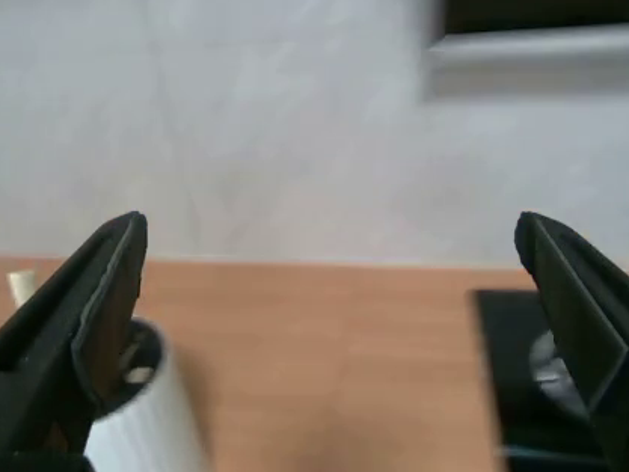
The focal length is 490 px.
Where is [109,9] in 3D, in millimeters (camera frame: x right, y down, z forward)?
(-321, -354, 749)

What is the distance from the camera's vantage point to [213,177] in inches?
34.09

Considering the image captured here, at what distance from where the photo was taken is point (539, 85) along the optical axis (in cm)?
71.3

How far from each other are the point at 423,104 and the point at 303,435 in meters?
0.500

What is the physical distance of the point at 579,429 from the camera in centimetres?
55.2

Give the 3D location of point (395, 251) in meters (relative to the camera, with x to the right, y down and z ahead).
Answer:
(0.144, 0.027, 0.883)

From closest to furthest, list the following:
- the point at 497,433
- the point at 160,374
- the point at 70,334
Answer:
the point at 70,334 < the point at 160,374 < the point at 497,433

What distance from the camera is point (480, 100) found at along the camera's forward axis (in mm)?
735

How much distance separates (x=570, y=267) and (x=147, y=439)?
0.410m

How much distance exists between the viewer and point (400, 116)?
763 mm

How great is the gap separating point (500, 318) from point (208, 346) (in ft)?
1.411

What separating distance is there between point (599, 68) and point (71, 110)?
33.07 inches

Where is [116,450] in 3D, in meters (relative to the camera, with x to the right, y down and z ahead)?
(-0.162, 0.175, 0.391)

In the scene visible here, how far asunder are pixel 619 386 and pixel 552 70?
72.6cm

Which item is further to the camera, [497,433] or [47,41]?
[47,41]

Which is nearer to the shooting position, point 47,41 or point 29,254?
point 47,41

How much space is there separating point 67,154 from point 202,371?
0.506m

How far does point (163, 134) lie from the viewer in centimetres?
84.1

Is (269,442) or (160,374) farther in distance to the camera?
(269,442)

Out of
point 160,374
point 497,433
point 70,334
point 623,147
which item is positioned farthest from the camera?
point 623,147

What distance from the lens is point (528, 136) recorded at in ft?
2.464

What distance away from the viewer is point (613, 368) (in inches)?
3.41

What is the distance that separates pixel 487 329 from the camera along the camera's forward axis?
0.705 m
